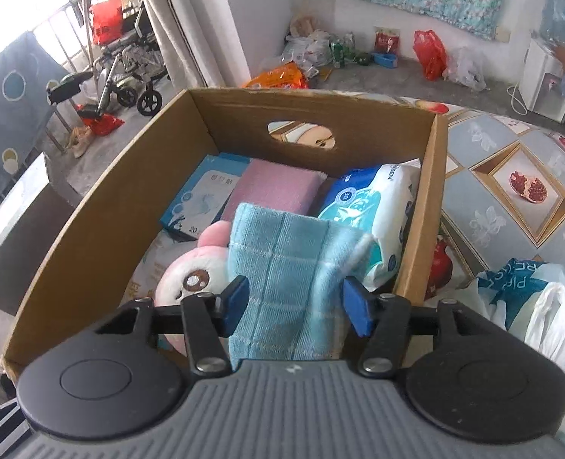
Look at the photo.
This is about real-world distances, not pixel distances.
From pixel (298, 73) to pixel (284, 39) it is 0.374 meters.
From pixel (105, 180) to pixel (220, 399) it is 0.247 meters.
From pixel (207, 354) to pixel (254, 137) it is 0.277 meters.
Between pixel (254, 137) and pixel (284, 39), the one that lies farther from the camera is pixel (284, 39).
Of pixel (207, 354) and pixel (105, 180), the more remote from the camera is pixel (105, 180).
